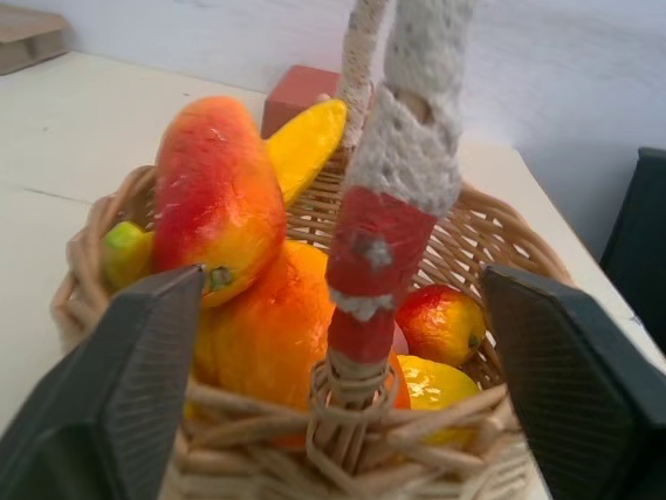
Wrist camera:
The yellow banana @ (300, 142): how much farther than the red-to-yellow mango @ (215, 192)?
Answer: About 7.6 cm
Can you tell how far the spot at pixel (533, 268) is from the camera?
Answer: About 21.6 cm
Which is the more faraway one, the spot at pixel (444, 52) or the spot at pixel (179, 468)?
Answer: The spot at pixel (179, 468)
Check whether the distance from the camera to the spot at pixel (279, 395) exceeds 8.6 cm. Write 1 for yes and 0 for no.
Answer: 1
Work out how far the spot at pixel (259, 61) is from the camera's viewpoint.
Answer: About 66.4 cm
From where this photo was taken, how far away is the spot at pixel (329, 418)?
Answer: About 10.1 cm
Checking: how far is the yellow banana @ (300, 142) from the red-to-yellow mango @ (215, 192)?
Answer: About 8.6 cm
